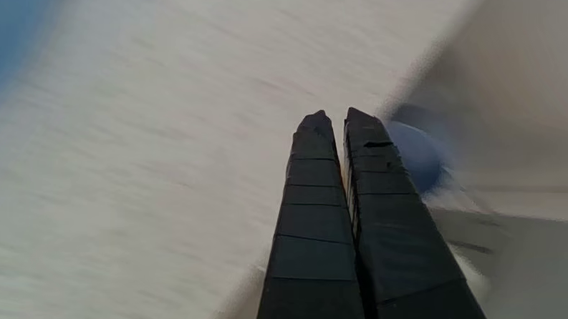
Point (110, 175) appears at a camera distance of one hundred ninety-eight millimetres.
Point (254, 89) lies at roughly two hundred five millimetres from the camera.
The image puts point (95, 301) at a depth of one hundred ninety-nine millimetres.
